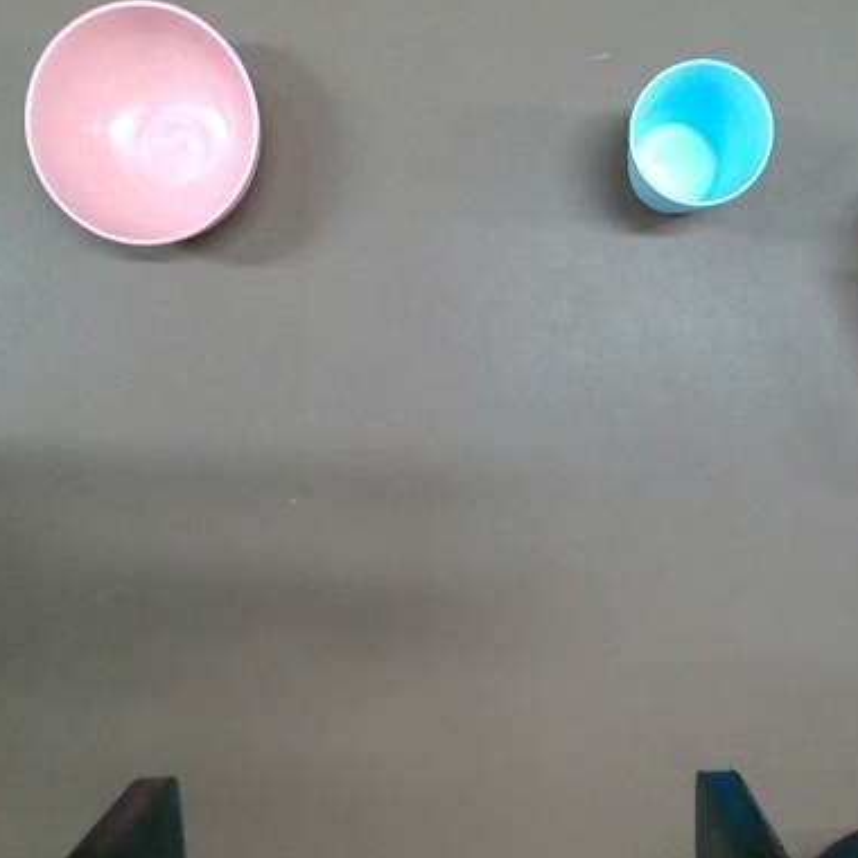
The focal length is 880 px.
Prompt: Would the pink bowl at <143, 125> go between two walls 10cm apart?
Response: no

